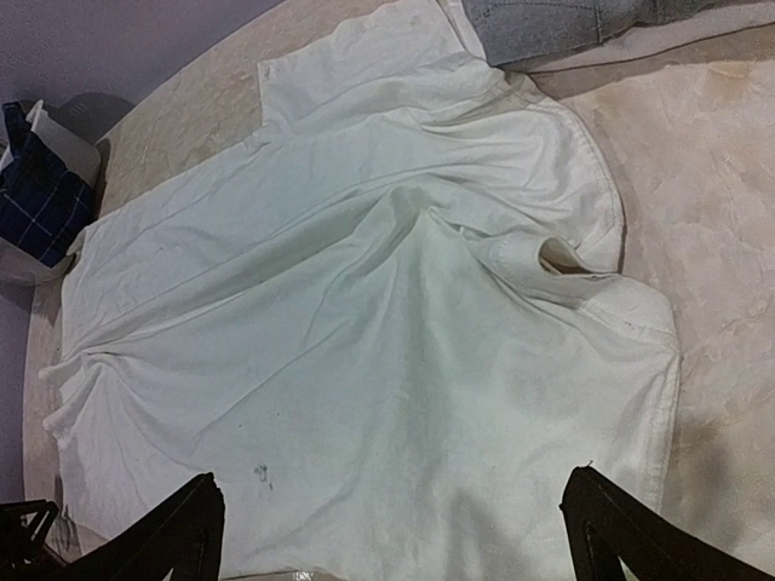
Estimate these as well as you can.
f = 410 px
Q1. With 91 mm more along my pointing direction, would I still be short of the garment at <523, 33>? (yes/no)
A1. yes

Q2. If I wanted my jaws lined up with the garment at <523, 33>, how far would I slide sideways in mm?
A2. 74 mm right

Q3. Does the white cloth at <323, 321> lie closer than 300 mm to the tips of the claw? (yes/no)
A3. yes

